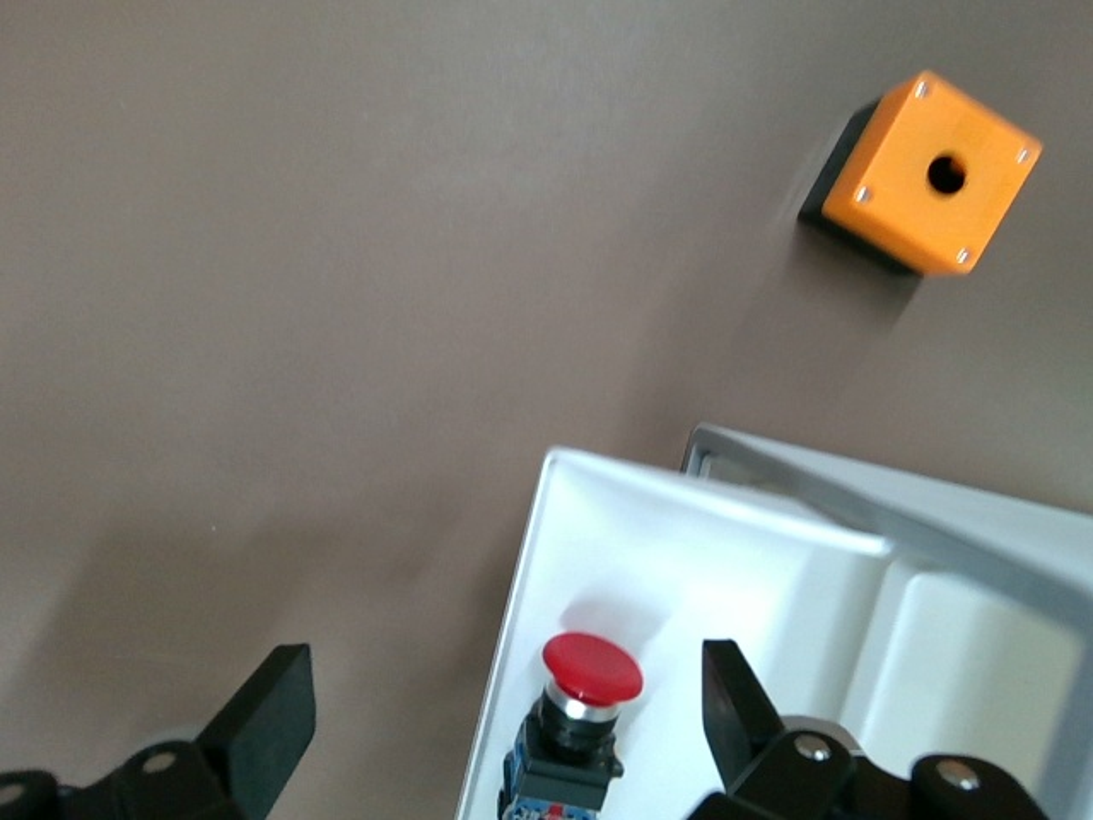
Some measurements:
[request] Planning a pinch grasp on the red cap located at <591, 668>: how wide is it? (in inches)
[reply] Maybe 1.5 inches.
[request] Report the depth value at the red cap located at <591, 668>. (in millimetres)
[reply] Roughly 237 millimetres.
